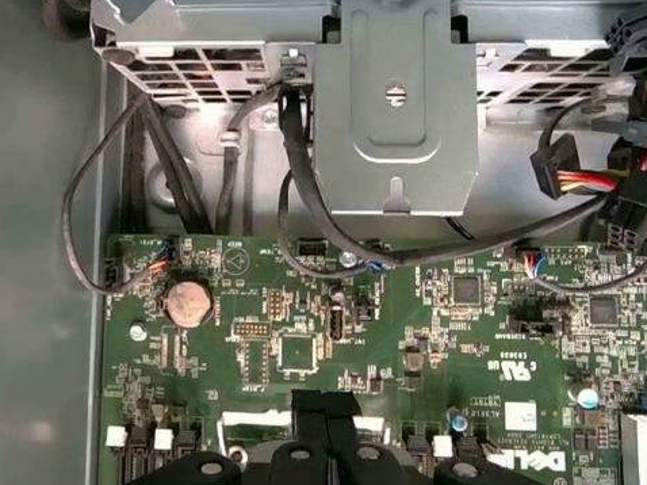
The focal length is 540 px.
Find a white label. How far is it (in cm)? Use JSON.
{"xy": [520, 459], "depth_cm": 22.6}
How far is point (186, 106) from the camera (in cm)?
26.2
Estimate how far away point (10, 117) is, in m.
0.171
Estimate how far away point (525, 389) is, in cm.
22.8
